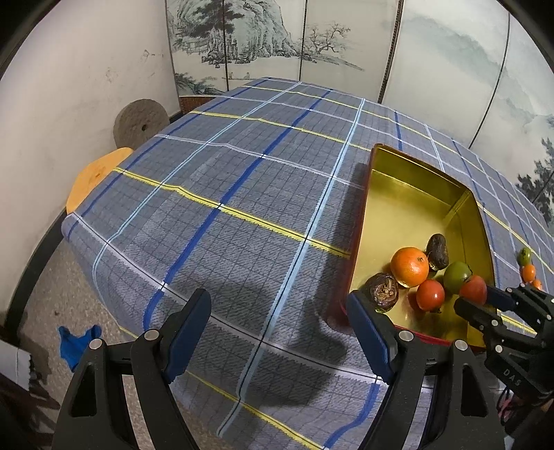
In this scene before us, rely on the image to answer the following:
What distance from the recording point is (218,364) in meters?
0.14

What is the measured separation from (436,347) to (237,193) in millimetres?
238

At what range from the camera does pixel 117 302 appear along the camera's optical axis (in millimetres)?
159

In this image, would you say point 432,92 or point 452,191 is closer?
point 452,191

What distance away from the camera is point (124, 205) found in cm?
23.1

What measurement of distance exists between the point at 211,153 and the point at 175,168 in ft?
0.20

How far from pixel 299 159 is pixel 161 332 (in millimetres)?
277

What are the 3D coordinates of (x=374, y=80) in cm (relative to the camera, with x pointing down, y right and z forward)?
(-66.8, 41.9, 67.5)

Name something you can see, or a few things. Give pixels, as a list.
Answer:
- blue scrap (78, 343)

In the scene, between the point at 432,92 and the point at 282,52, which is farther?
the point at 282,52

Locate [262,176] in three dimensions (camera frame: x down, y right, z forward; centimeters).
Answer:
(-7.4, -2.0, 26.5)

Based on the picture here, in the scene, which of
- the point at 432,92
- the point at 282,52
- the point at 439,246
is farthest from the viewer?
the point at 282,52

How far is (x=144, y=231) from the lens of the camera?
0.684ft

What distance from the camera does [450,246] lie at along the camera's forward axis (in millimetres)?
214

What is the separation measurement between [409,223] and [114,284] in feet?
1.15

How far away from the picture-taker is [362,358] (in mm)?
146

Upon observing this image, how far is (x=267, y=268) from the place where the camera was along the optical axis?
0.19m

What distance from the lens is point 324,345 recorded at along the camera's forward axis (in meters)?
0.15
